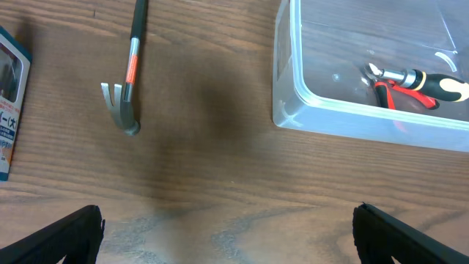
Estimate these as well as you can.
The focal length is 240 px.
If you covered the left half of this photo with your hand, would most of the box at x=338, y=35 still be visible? yes
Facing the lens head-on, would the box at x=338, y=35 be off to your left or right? left
